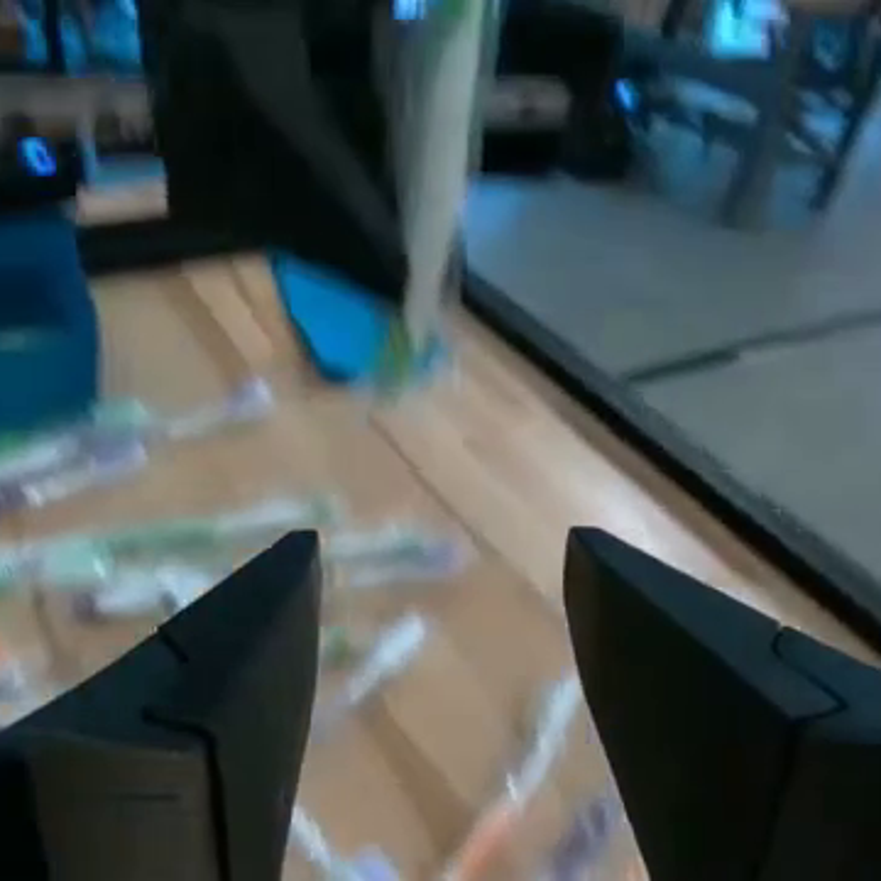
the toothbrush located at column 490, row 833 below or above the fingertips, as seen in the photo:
below
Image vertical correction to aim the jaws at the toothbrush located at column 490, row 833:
down
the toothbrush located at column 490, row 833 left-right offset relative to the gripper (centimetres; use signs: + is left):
-3
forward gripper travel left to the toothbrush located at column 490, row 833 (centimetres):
12
